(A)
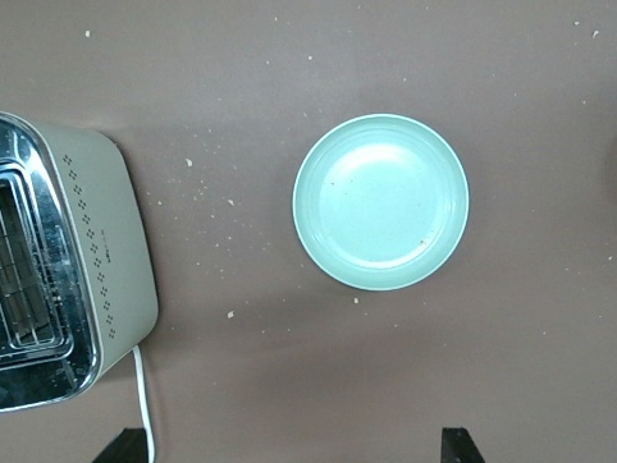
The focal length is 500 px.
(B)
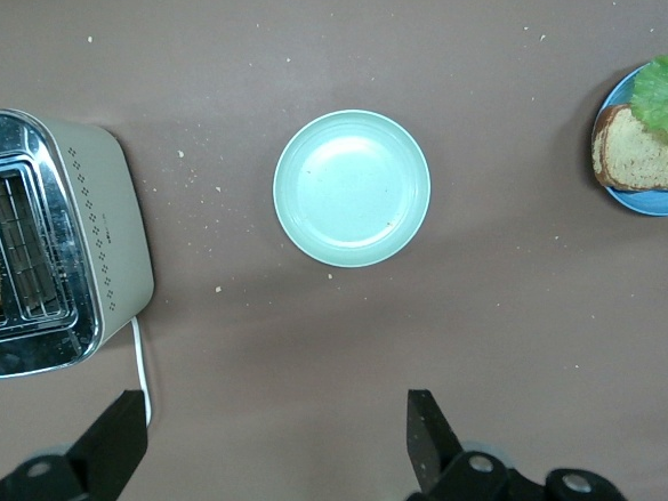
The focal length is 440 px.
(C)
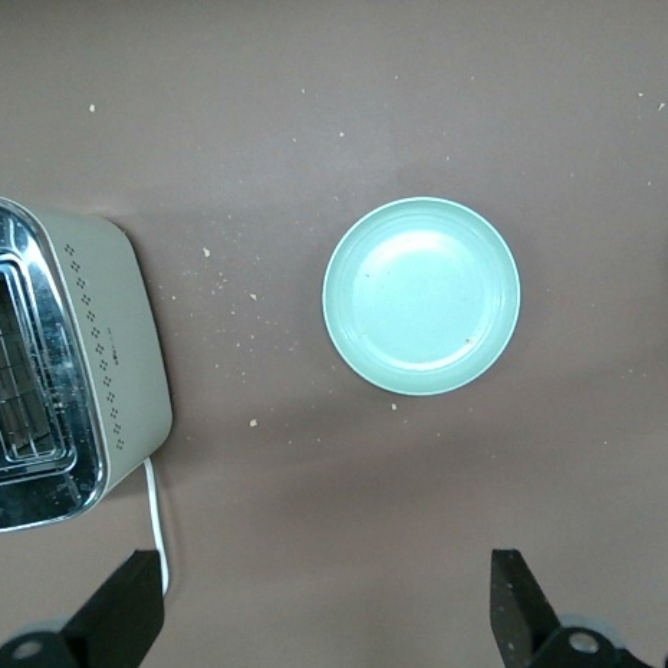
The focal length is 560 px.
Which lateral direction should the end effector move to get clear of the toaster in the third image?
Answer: right
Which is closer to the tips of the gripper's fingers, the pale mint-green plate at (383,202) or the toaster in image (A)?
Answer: the toaster
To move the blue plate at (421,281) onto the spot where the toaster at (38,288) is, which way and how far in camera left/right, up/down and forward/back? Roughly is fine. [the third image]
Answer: left 292 millimeters, down 27 millimeters, back 177 millimeters
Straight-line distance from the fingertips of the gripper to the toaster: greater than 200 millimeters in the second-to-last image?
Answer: yes
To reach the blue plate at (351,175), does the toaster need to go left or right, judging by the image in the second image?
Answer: right
